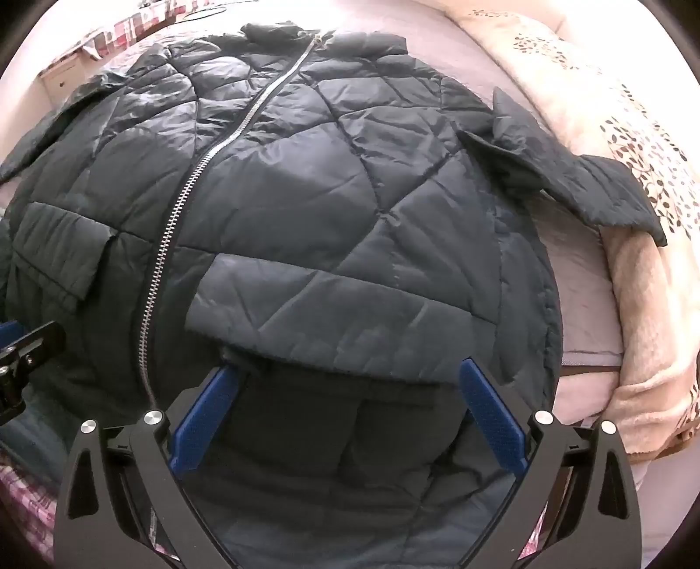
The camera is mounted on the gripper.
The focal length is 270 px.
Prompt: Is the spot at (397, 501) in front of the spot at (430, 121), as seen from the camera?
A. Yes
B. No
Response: A

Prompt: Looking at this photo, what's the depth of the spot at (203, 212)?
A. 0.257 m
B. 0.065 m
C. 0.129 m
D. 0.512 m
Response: C

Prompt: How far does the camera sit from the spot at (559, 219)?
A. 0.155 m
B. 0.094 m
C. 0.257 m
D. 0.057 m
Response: C

